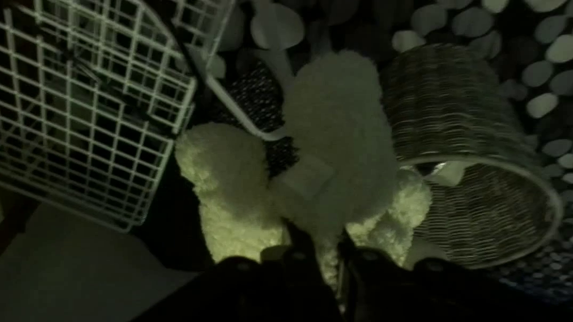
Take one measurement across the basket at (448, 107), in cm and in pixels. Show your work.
Physical span ≈ 36.0 cm
Edges: (403, 52), (511, 261)
Apparent span = √((511 - 403)² + (261 - 52)²) = 235 px
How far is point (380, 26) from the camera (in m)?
0.612
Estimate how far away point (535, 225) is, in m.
0.542
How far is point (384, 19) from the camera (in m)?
0.603
